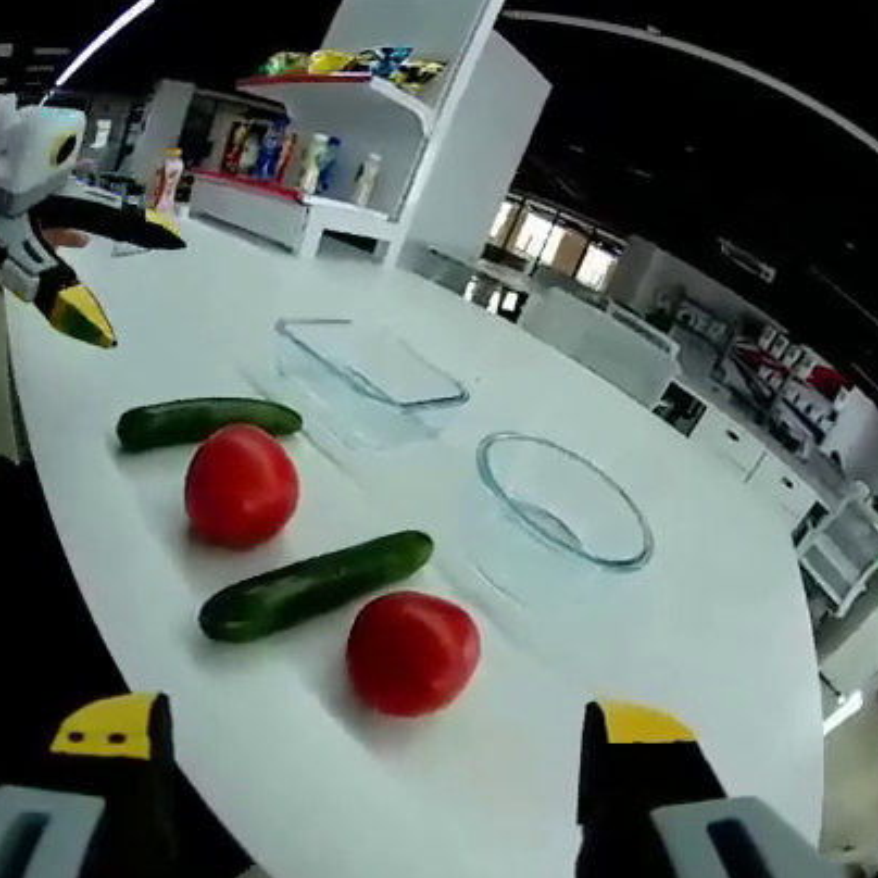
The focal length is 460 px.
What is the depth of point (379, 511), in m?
0.356
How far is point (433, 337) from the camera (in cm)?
79.4
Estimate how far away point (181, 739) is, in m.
0.173
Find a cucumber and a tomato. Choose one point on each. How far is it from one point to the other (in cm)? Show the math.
Cucumber: at (270, 603), depth ≈ 22.3 cm
Tomato: at (414, 644), depth ≈ 20.3 cm
Difference in the image plane ≈ 7.3 cm
Depth difference = 22.3 - 20.3 = 2.0 cm
Total distance = √(difference in the image plane² + depth difference²) = √(7.3² + 2.0²) = 7.6 cm
